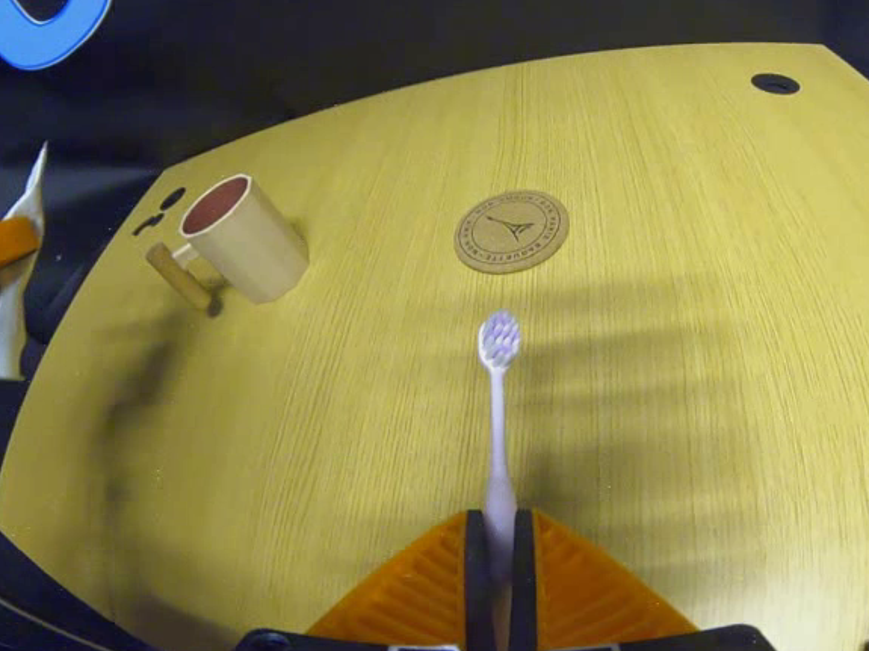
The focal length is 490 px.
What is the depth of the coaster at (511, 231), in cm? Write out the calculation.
Actual span ≈ 9.5 cm
Edges: (455, 251), (567, 213)
Span in the image = √((567 − 455)² + (251 − 213)²) = 118 px
Depth = focal length × actual span / span in the image = 490 × 9.5 / 118 = 39.4 cm
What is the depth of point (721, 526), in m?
0.21
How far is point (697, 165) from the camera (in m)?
0.37
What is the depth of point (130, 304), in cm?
47.5
